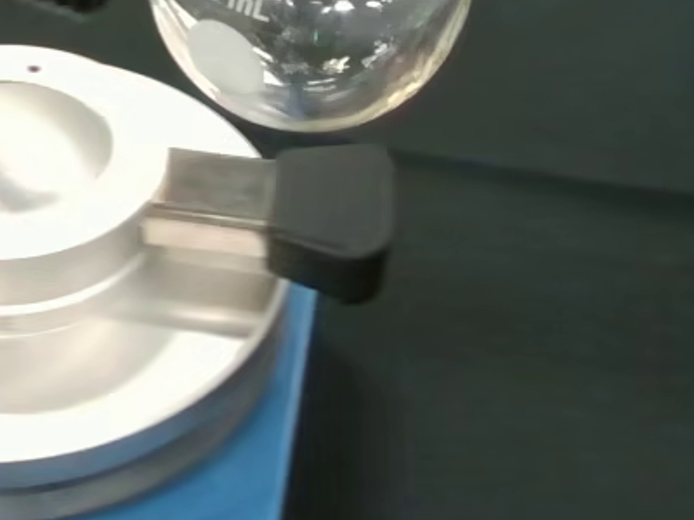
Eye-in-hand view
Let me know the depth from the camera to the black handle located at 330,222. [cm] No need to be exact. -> Roughly 26cm.
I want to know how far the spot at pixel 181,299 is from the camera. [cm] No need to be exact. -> Roughly 26cm.
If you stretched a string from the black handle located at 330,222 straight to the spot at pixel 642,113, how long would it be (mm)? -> Roughly 285mm.
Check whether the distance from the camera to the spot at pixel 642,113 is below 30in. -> Yes.
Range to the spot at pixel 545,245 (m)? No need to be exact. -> Roughly 0.43m.
